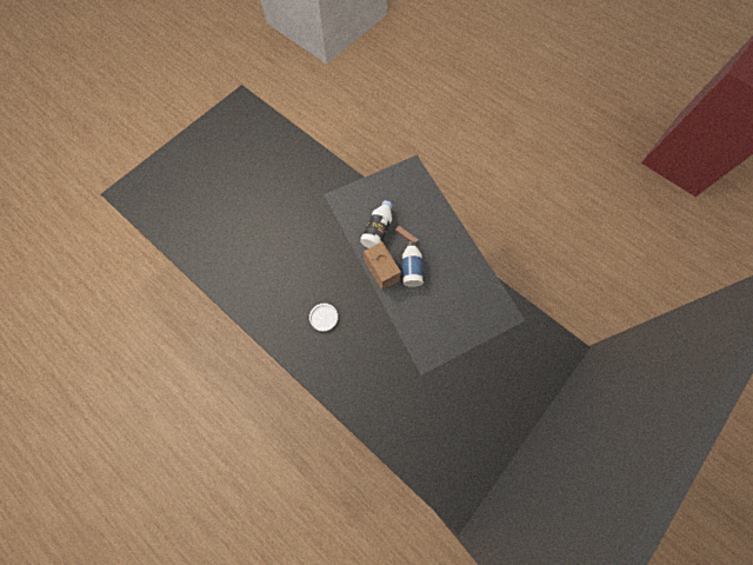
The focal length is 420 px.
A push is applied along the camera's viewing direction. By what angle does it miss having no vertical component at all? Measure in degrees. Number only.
70
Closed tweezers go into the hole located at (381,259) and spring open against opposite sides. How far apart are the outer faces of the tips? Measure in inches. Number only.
1.1
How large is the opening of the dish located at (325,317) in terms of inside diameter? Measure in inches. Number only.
2.8
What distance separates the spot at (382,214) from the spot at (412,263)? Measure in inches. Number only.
6.6
